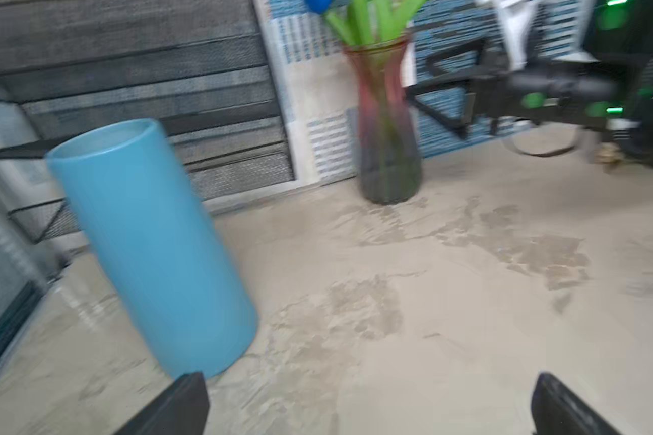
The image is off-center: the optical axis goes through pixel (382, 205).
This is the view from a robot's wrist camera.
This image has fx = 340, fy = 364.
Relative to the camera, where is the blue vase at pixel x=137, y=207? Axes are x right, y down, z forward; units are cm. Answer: -16.1, 0.6, 24.0
